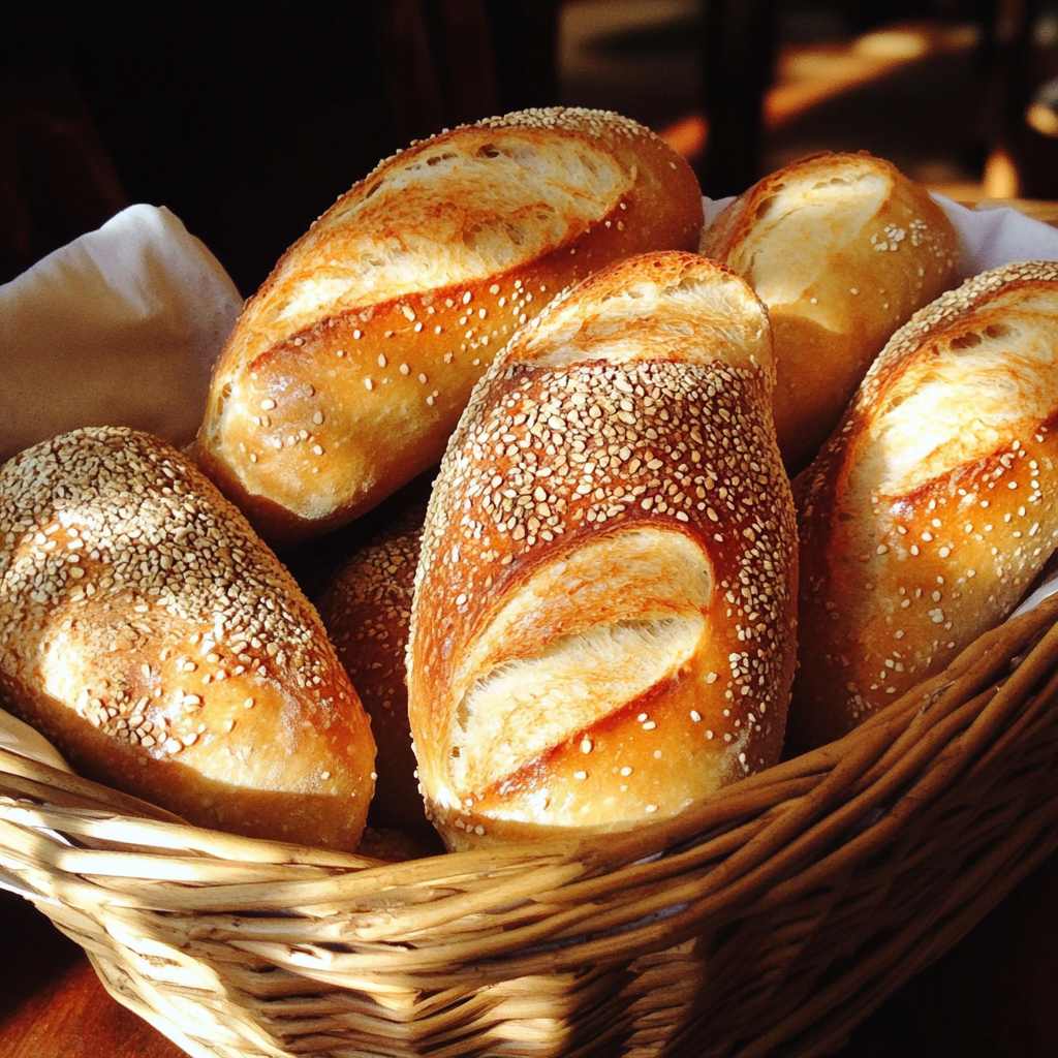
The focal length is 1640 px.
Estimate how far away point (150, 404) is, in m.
0.50
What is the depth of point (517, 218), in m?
0.48
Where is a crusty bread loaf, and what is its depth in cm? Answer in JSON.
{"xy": [608, 566], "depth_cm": 39.5}
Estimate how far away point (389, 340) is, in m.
0.46
